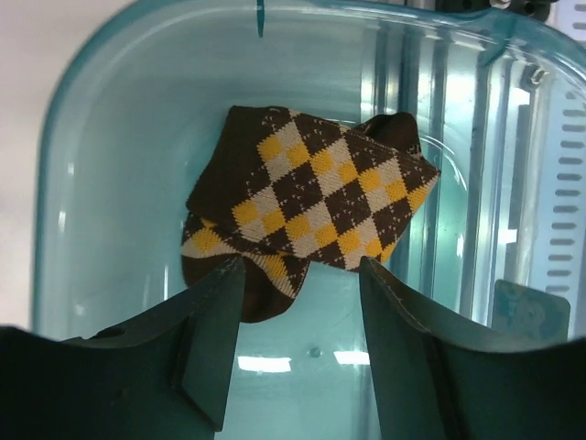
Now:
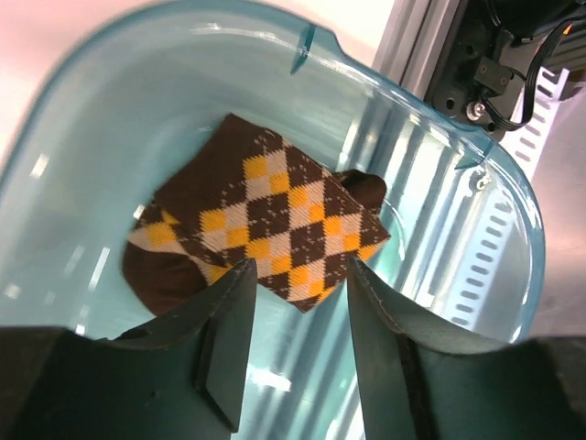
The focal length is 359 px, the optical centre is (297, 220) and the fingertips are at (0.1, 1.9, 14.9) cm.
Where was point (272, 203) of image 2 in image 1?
[297, 177]
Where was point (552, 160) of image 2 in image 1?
out of view
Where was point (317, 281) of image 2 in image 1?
[371, 242]
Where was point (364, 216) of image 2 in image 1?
[401, 159]
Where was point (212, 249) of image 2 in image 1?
[254, 240]
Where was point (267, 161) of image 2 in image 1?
[279, 138]
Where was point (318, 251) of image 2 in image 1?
[362, 211]
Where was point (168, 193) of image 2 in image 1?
[197, 200]
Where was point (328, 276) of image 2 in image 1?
[382, 233]
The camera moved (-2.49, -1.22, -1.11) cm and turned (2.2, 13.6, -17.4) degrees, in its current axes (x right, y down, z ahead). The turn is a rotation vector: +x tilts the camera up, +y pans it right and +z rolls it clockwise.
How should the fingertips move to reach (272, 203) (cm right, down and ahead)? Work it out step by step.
Match in image 1: (297, 177)
Lens distortion: small
Corrected for the turn = (297, 177) rotated by (-2.2, -13.6, 17.4) degrees = (223, 179)
Disparity in x = 223 − 272 = -49 px
Pixels from centre = 223 − 297 = -74 px
Depth = (focal length × move right − pixels from centre × move ahead) / disparity = (359 × (-2.49) − (-74) × (-1.11)) / (-49) = (-893.91 − 82.14) / (-49) = -976.05 / (-49) = 19.9 cm
Right of the camera = (x − centre x) × depth / focal length = (272 − 297) × 19.9 / 359 = -1.4 cm
Down from the camera = (y − centre y) × depth / focal length = (203 − 220) × 19.9 / 359 = -0.9 cm
From the fingertips = (right, down, depth) − fingertips = (-1.4, -0.9, 19.9) − (0.1, 1.9, 14.9) = (-1.5, -2.8, 5.0) cm
If I closed now, would that point be between the fingertips? no
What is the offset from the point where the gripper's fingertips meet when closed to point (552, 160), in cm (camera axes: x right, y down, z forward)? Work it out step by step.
Match in image 1: out of view, so can't triangulate
Depth by eye ≈ 29.8 cm
Right of the camera ≈ 21.5 cm
Down from the camera ≈ -5.0 cm
From the fingertips = (right, down, depth) − fingertips = (21.5, -5.0, 29.8) − (0.1, 1.9, 14.9) = (21.4, -6.9, 14.9) cm
If I closed now, would that point be between the fingertips? no
